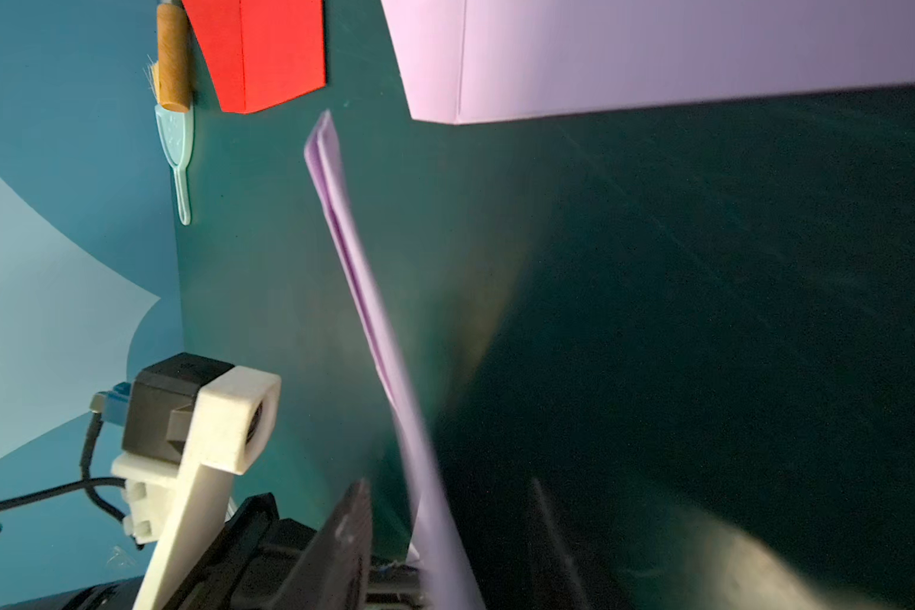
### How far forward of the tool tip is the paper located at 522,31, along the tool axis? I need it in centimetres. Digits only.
6.9

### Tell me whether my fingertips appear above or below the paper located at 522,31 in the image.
below

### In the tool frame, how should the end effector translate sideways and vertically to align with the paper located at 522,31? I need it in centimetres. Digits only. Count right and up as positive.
2.3, 9.6

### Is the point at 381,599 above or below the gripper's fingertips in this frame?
below

